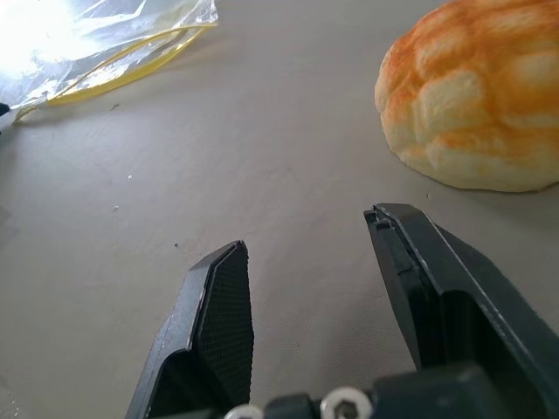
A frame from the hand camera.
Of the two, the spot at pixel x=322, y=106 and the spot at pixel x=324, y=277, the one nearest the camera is the spot at pixel x=324, y=277.
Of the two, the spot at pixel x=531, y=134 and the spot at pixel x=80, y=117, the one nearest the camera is the spot at pixel x=531, y=134.
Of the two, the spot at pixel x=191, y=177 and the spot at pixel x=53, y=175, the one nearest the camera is the spot at pixel x=191, y=177.
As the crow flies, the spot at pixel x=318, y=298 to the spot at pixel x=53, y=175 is 0.173 meters.
